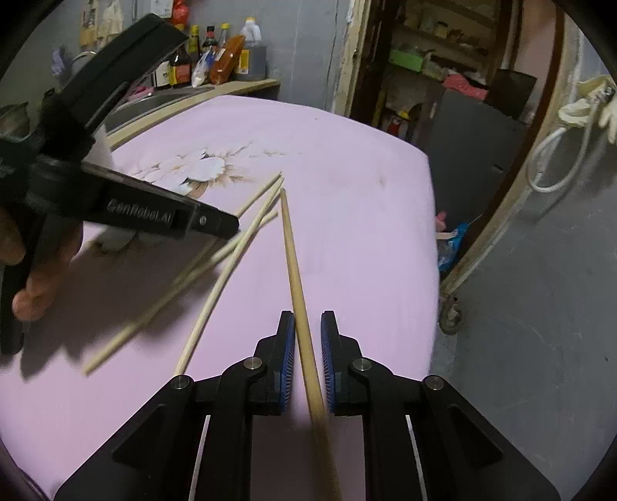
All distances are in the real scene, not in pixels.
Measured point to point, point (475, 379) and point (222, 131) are 39.2 inches apart.
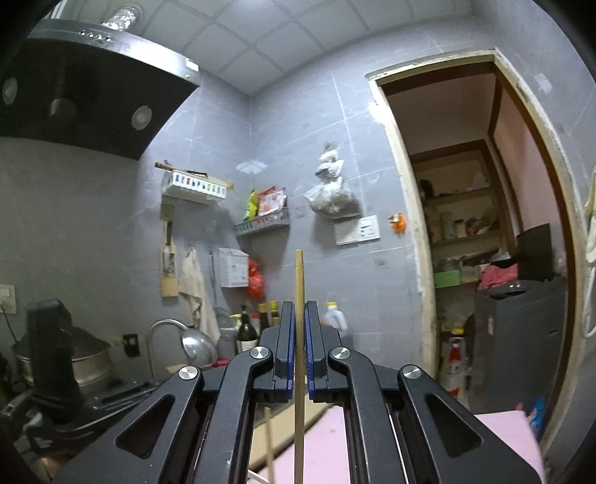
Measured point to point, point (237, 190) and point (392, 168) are 28.3 inches apart.
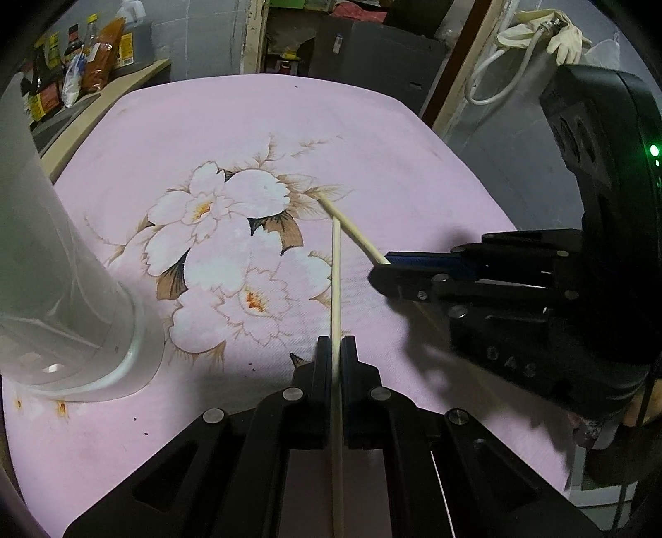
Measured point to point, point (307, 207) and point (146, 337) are 4.8 inches apart.
